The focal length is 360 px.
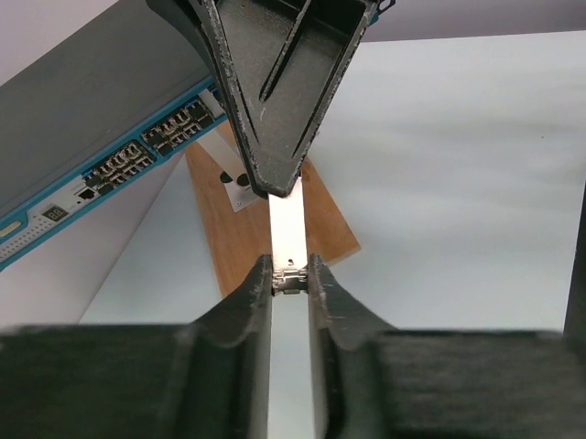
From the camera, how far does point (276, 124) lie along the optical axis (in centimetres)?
14.5

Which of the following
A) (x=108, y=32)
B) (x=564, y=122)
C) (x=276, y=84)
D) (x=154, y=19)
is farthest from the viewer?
(x=564, y=122)

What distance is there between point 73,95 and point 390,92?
1.619ft

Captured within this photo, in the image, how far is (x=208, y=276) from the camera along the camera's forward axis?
22.75 inches

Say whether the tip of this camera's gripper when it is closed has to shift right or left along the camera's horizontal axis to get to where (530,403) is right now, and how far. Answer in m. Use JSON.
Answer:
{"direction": "right", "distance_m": 0.022}

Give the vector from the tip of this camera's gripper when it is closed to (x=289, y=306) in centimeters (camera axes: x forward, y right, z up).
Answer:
(35.5, -0.7, -10.1)

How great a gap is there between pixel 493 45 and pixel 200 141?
20.67 inches

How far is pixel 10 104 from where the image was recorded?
43.0 cm

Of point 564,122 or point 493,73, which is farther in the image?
point 493,73

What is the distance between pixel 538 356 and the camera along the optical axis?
0.032 m

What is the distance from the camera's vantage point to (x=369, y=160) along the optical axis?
1.911 feet

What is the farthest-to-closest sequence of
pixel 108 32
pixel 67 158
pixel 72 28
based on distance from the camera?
pixel 72 28, pixel 108 32, pixel 67 158

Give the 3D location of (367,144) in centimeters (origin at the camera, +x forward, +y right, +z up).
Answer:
(59.9, 12.0, 13.2)

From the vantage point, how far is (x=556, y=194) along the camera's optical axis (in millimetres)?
454

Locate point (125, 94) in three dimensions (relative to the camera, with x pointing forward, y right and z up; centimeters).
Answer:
(33.0, -15.8, 11.9)

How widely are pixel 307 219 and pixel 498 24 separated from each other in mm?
510

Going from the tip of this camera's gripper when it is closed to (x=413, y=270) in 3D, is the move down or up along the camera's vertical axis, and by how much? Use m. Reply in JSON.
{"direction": "down", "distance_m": 0.045}

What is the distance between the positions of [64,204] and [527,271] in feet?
1.647

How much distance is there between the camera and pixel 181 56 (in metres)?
0.326

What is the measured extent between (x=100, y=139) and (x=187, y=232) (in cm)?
35.0

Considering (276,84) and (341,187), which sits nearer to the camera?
(276,84)

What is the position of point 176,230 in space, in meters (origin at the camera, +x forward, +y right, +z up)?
(0.658, -0.221, -0.016)

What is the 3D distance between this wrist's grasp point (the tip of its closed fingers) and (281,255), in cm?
0.9

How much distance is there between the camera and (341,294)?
0.101 m

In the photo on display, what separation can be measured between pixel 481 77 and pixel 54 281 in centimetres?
78.9

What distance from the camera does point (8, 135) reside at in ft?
1.274

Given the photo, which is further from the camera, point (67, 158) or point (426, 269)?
point (426, 269)
